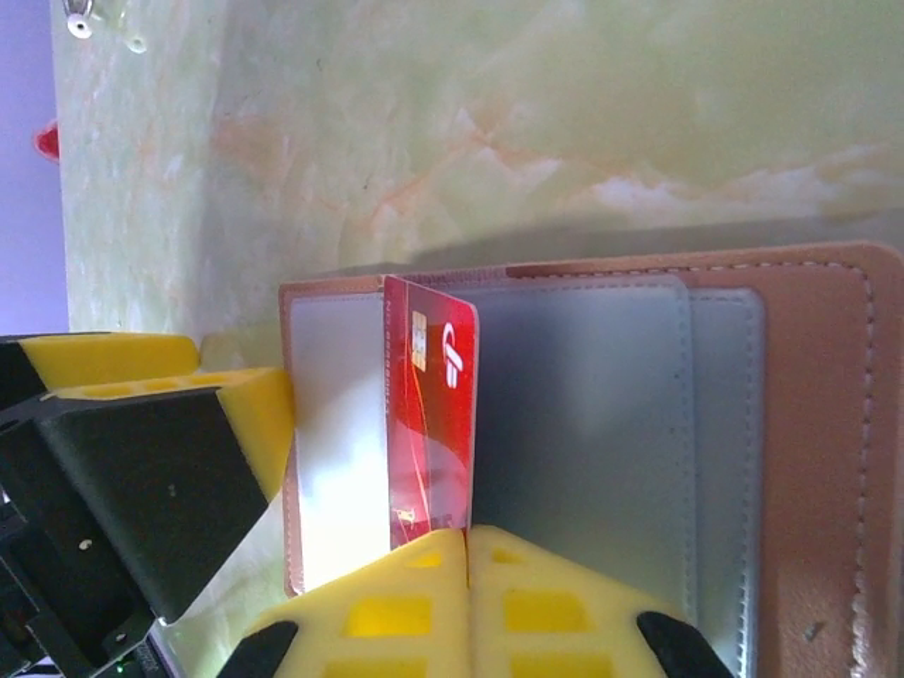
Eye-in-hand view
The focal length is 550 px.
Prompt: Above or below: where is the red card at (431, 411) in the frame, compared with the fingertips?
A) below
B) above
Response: B

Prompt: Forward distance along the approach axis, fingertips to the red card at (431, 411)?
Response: 23 millimeters.

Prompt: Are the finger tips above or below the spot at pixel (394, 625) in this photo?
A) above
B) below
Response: A

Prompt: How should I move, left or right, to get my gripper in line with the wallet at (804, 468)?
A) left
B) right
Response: B

